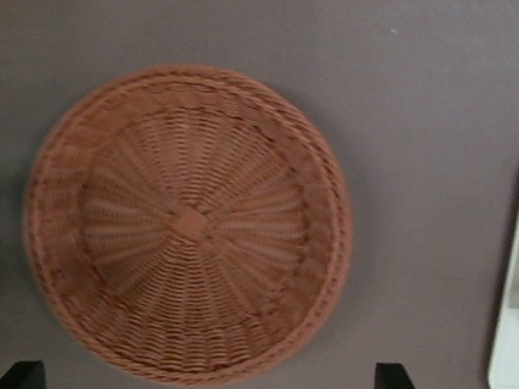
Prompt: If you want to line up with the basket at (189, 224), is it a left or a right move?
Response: Left!

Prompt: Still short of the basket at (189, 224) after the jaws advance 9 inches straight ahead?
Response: Yep

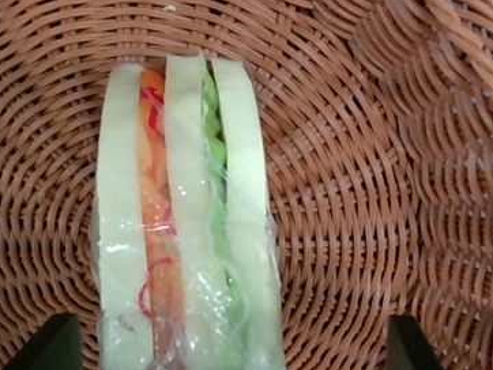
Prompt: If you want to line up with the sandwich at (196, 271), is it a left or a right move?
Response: Left!

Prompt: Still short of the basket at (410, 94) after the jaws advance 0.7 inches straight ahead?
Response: Yep

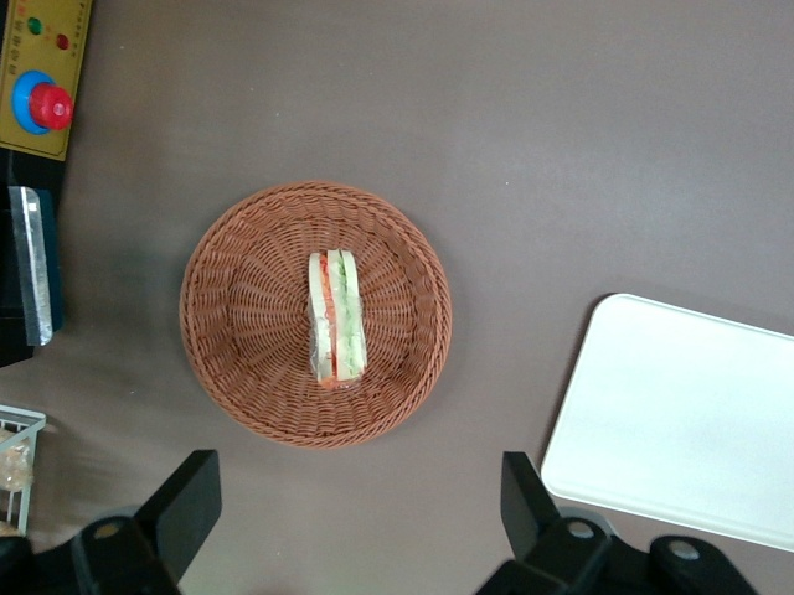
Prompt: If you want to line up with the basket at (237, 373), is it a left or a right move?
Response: Left!

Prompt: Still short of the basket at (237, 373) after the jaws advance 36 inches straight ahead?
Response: Nope

